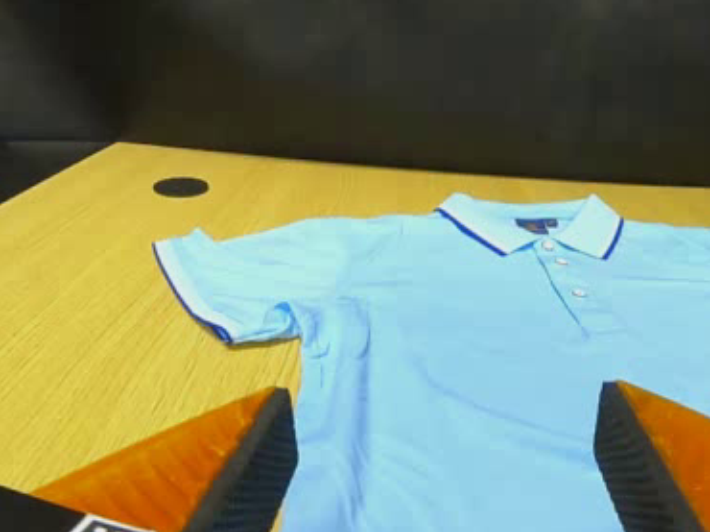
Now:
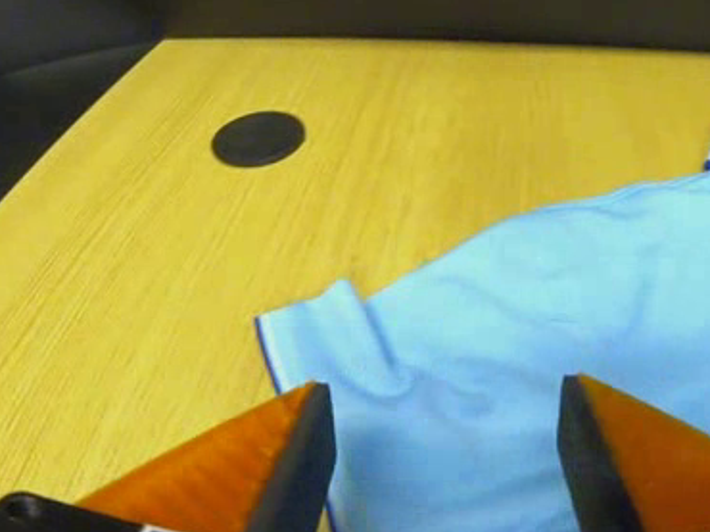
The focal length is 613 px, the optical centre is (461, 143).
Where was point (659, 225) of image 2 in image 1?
[393, 230]
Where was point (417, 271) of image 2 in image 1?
[255, 236]
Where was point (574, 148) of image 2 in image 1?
[359, 203]
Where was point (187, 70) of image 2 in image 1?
[129, 158]
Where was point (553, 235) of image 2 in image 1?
[331, 229]
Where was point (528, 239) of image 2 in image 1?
[317, 229]
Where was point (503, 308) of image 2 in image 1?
[296, 251]
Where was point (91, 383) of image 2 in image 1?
[71, 263]
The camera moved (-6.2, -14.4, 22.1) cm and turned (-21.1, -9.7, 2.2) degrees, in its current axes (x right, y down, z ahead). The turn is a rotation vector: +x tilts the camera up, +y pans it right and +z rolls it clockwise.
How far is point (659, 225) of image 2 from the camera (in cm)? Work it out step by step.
In image 1: (393, 230)
Lens distortion: too large to triangulate
Depth by eye ≈ 26.5 cm
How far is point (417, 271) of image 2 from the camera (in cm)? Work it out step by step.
In image 1: (255, 236)
Lens distortion: too large to triangulate
Depth by eye ≈ 24.4 cm
